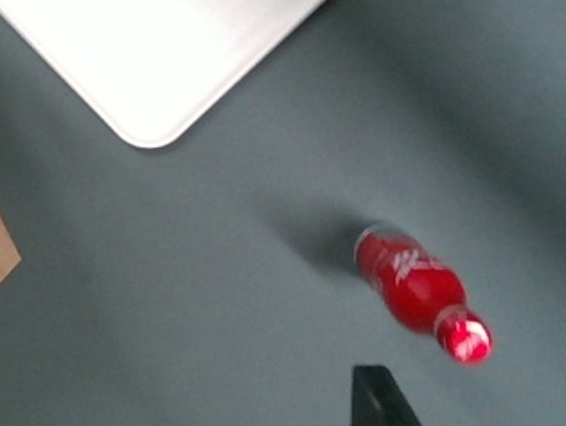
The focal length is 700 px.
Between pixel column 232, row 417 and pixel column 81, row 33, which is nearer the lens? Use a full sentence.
Pixel column 81, row 33 and pixel column 232, row 417 differ in depth, and the closer of them is pixel column 81, row 33.
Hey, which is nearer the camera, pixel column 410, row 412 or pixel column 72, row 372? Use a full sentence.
Weighing pixel column 410, row 412 against pixel column 72, row 372 for camera distance, the nearer is pixel column 410, row 412.
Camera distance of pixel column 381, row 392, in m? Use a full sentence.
Pixel column 381, row 392 appears at a camera distance of 0.131 m.
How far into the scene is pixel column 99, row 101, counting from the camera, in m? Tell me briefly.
The depth of pixel column 99, row 101 is 0.555 m.
